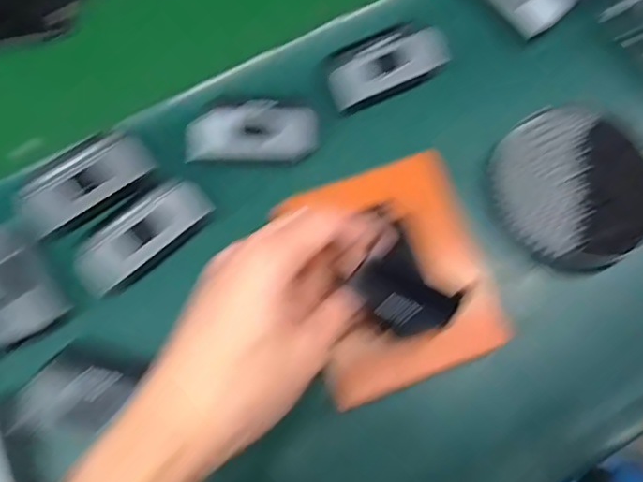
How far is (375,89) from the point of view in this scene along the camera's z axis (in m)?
0.399

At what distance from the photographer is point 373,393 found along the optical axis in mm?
344

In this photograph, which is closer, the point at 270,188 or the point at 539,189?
the point at 539,189

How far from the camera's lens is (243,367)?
0.793 feet

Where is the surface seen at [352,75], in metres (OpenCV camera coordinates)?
(0.023, -0.118, 0.394)

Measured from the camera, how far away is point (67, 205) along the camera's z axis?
1.266ft

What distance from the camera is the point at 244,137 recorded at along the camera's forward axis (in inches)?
15.34

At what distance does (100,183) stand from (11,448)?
0.169m

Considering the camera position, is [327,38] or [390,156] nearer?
[327,38]

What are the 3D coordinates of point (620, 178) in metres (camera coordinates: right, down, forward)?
(0.209, -0.044, 0.379)

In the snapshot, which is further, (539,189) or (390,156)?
(390,156)

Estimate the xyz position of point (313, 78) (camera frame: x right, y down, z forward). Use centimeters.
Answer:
(-0.6, -12.6, 42.7)

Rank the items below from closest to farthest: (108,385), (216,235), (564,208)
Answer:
(108,385) → (564,208) → (216,235)

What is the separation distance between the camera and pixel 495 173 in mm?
396

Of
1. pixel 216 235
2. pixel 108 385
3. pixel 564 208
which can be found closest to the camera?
pixel 108 385

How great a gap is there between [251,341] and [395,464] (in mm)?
184

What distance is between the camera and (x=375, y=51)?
393mm

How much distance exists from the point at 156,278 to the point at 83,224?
0.060m

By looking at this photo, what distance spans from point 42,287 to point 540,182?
34.4cm

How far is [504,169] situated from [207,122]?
21.2 cm

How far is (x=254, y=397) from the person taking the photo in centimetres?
24.1

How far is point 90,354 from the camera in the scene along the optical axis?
37.7 cm

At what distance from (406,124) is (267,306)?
0.839 feet
